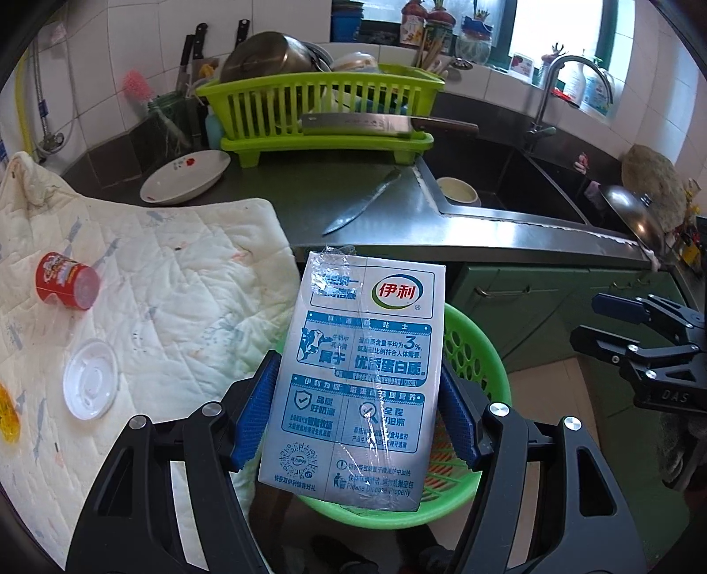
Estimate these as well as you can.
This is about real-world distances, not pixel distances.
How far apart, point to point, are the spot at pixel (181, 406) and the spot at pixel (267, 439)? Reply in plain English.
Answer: Going straight from the spot at pixel (181, 406) to the spot at pixel (267, 439) covers 0.167 metres.
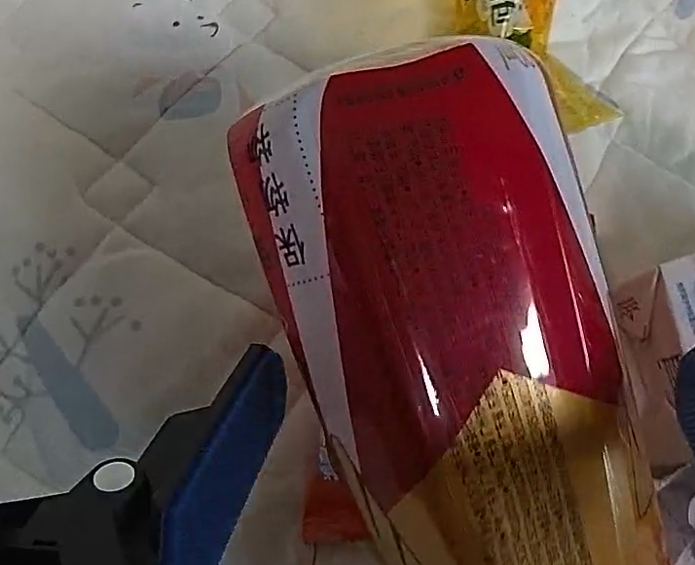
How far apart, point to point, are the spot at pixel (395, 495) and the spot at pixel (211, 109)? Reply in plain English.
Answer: Going straight from the spot at pixel (395, 495) to the spot at pixel (211, 109) covers 0.138 metres.
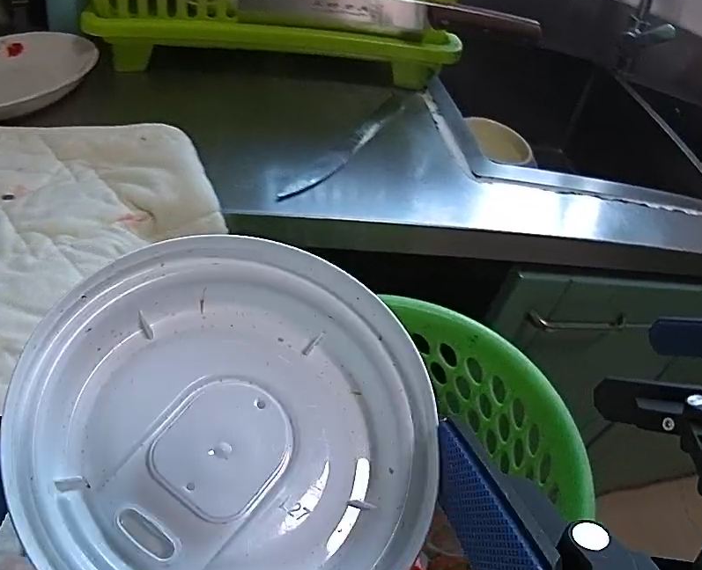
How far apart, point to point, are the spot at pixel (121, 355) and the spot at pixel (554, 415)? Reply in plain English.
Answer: Going straight from the spot at pixel (121, 355) to the spot at pixel (554, 415) covers 0.313 metres.
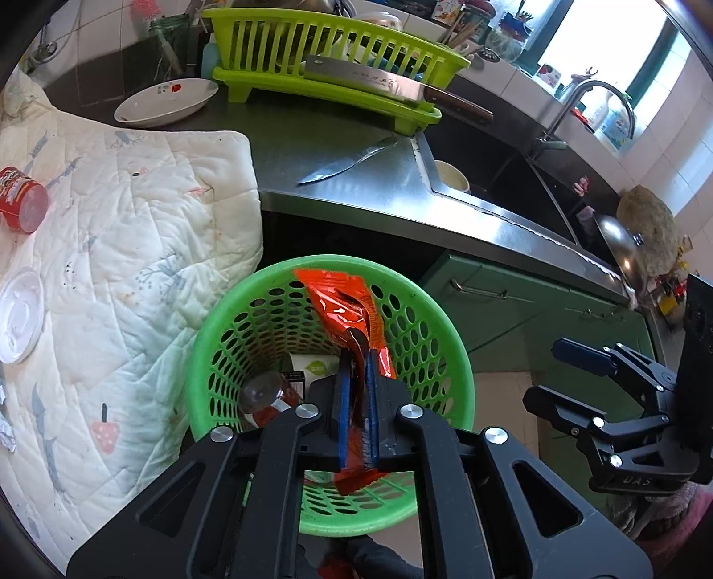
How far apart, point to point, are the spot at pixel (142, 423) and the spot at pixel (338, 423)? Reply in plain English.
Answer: Going straight from the spot at pixel (142, 423) to the spot at pixel (338, 423) covers 0.180 metres.
